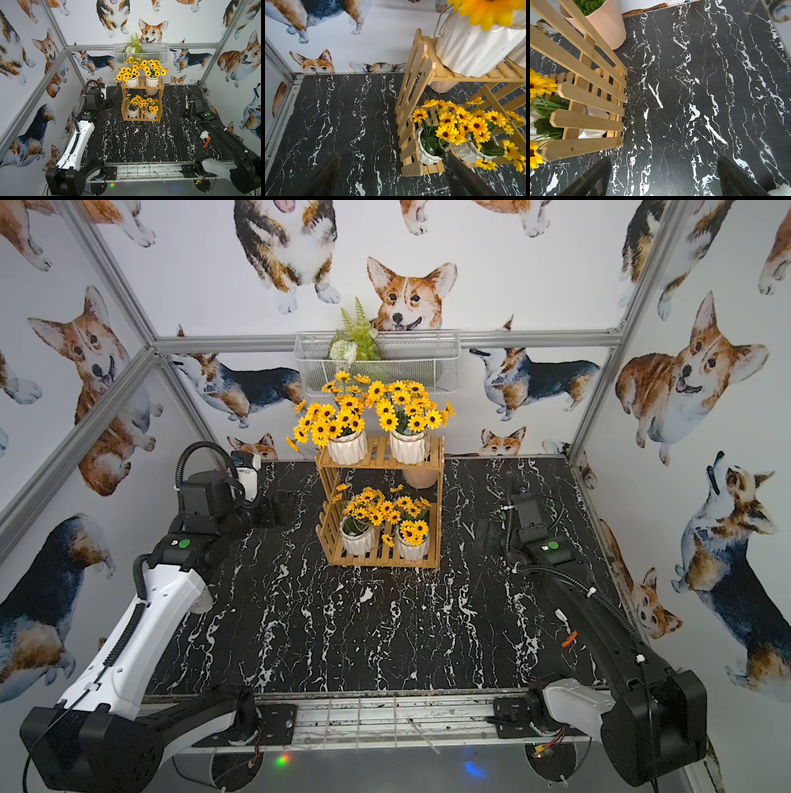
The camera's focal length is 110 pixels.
[request] Distance of the beige pot at (600, 22) from the gripper fingertips (m)? Answer in JSON.
[reply] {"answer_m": 0.326}
